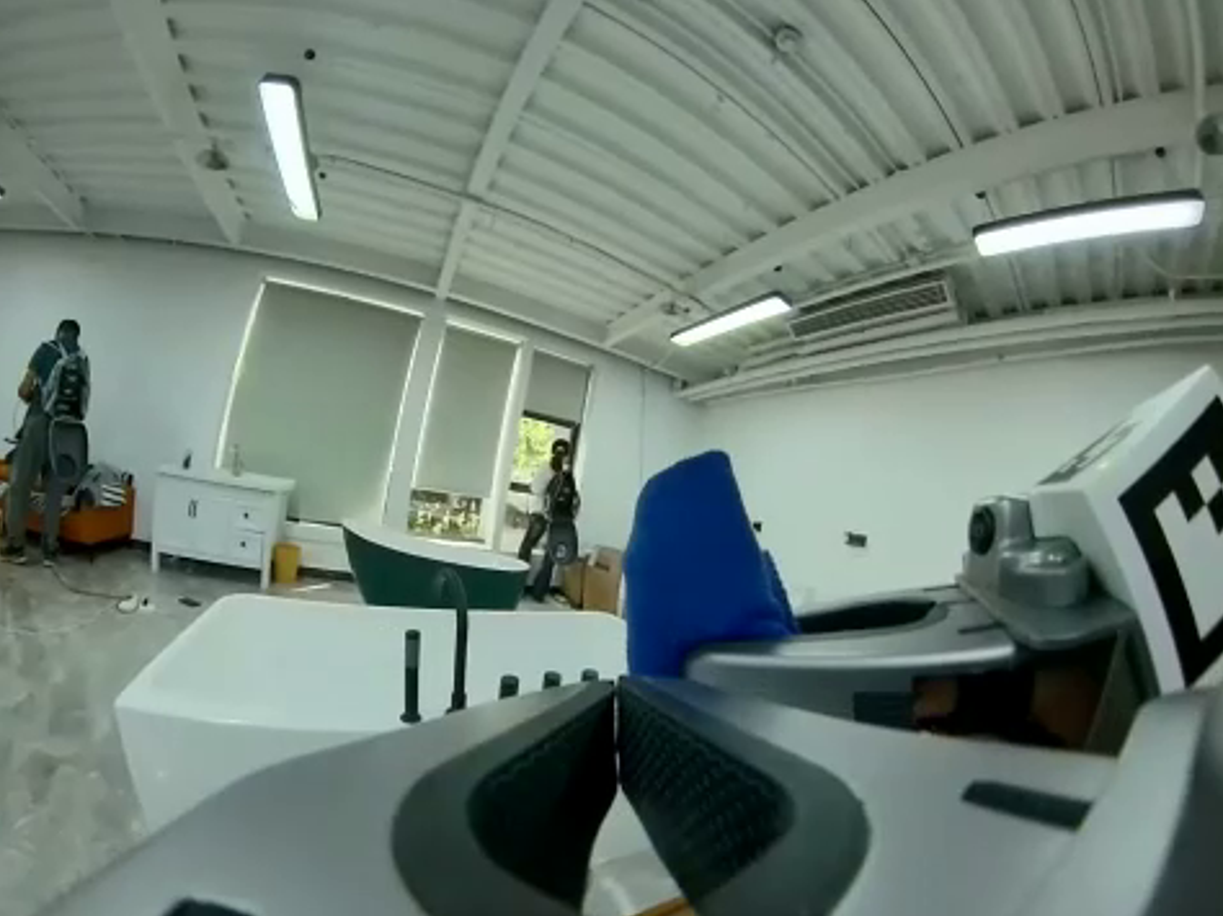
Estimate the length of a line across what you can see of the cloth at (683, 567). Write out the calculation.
True size ≈ 4.9 cm
Edge pixels: (625, 589), (756, 540)
Size in the image = √((756 - 625)² + (589 - 540)²) = 140 px
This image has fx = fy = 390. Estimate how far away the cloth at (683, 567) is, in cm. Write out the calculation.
Depth = focal length · true size / size in the image = 390 · 4.9 / 140 = 13.7 cm
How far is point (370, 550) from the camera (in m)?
1.976
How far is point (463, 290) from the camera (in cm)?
317.7
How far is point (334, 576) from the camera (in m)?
2.964
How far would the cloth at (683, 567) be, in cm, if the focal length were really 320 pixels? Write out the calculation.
Depth = focal length · true size / size in the image = 320 · 4.9 / 140 = 11.2 cm
